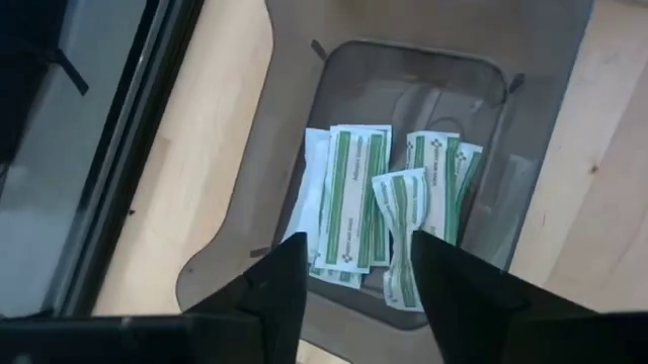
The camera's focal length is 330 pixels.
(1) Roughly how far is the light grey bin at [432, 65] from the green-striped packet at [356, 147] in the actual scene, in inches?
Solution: 2.8 in
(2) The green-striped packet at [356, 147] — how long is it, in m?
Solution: 0.089 m
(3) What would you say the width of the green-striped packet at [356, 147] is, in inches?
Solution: 1.2 in
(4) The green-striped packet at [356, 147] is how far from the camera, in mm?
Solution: 206 mm
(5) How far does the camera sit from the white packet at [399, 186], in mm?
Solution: 196 mm
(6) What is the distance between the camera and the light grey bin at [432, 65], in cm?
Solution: 20.5 cm
